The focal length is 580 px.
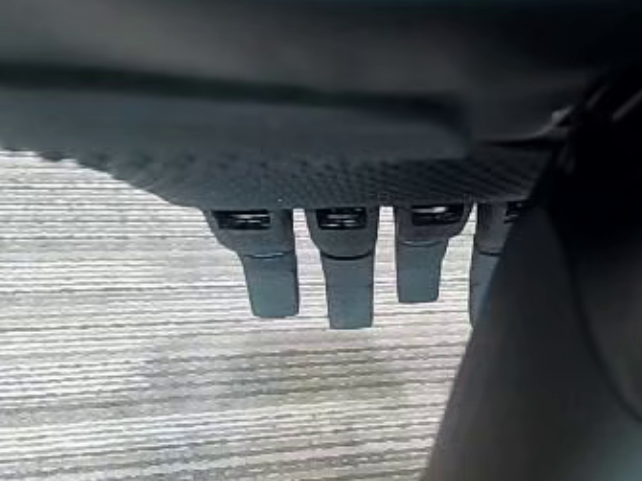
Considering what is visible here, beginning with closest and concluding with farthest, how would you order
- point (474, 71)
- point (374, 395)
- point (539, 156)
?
point (474, 71), point (539, 156), point (374, 395)

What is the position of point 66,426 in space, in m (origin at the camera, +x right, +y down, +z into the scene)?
(-0.133, 0.099, 0.323)

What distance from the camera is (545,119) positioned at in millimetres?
66

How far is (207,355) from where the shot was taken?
33.6 centimetres

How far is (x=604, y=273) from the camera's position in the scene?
0.191 feet

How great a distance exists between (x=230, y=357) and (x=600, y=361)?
29.4 cm

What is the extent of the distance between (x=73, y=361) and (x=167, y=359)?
0.048 meters

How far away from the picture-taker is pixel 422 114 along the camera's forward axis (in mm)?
64

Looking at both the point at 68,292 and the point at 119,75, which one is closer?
the point at 119,75

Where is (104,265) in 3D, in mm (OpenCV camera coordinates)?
(-123, 15, 353)

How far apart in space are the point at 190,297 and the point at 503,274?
29.2 centimetres

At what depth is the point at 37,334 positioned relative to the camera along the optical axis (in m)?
0.337

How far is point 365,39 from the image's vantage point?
0.178 ft

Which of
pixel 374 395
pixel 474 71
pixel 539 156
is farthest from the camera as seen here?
pixel 374 395

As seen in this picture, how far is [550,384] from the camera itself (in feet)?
0.210

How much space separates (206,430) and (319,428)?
61 millimetres

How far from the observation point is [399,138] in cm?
6.9

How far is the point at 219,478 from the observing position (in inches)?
12.43

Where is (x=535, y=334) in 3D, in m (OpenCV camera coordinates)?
(0.026, 0.011, 0.066)

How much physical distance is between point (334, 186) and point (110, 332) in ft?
0.924

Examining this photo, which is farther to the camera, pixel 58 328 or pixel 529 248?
pixel 58 328

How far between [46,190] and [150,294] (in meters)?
0.091

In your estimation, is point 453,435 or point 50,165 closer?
point 453,435
